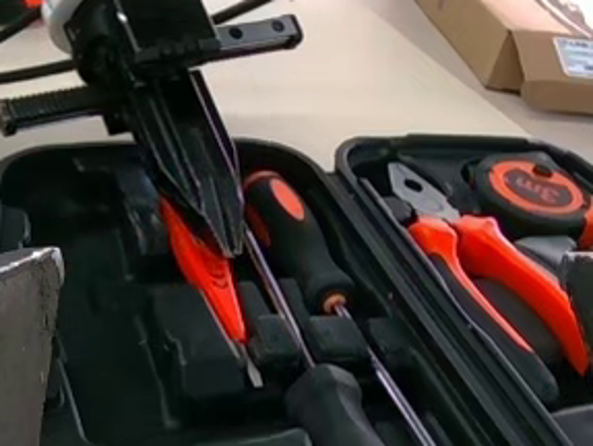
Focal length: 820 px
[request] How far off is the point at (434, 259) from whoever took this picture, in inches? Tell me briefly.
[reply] Approximately 12.3 in.
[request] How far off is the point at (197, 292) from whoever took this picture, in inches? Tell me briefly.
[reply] Approximately 11.1 in.
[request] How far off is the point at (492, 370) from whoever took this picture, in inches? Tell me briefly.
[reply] Approximately 10.3 in.
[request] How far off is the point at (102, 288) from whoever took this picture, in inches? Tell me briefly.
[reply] Approximately 11.3 in.
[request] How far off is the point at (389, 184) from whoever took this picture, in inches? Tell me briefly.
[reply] Approximately 14.7 in.
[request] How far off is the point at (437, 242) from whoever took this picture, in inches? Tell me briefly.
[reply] Approximately 12.6 in.
